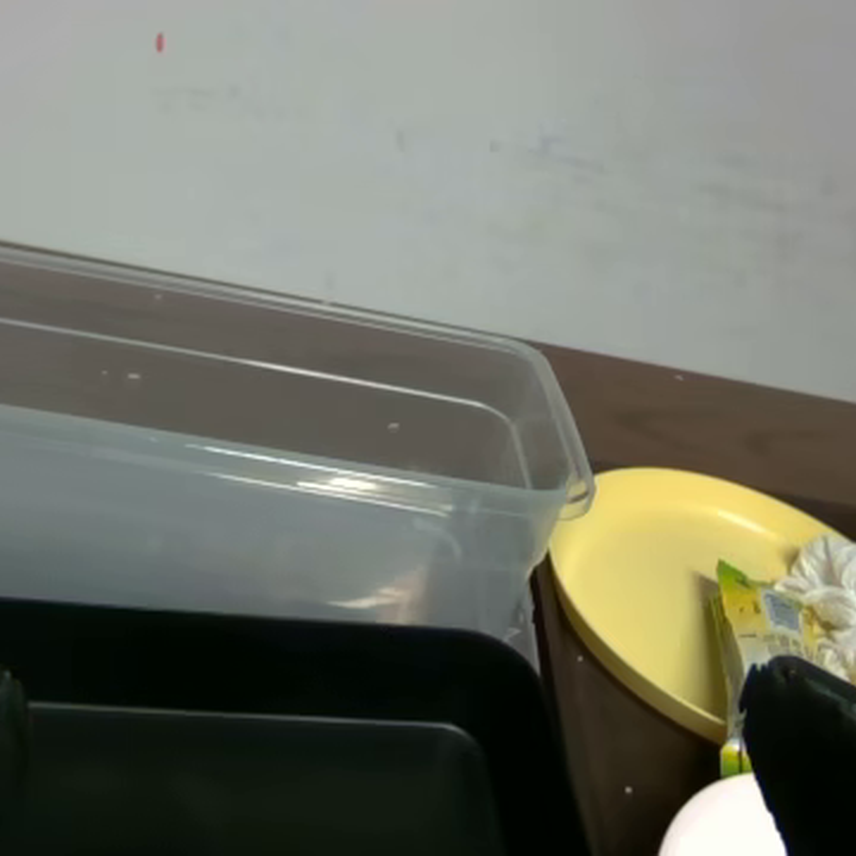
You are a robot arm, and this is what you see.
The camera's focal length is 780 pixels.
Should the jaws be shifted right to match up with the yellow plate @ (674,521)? Yes.
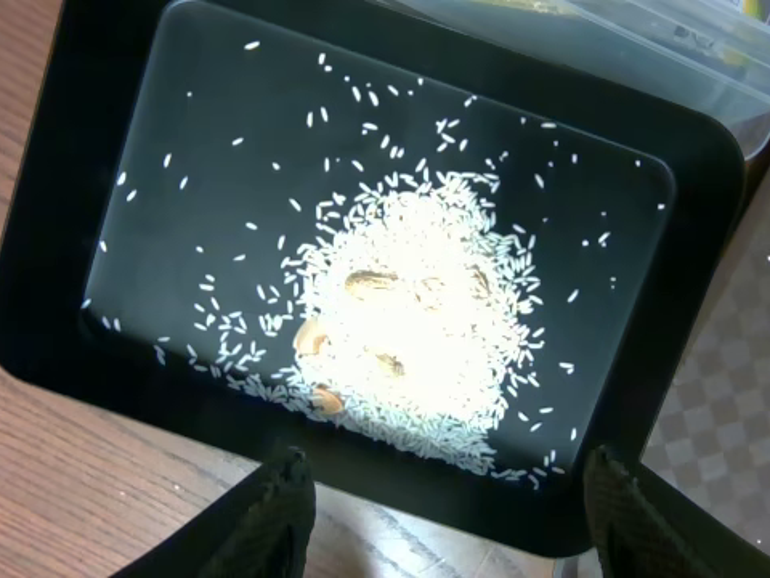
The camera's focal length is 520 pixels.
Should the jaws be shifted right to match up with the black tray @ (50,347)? No.
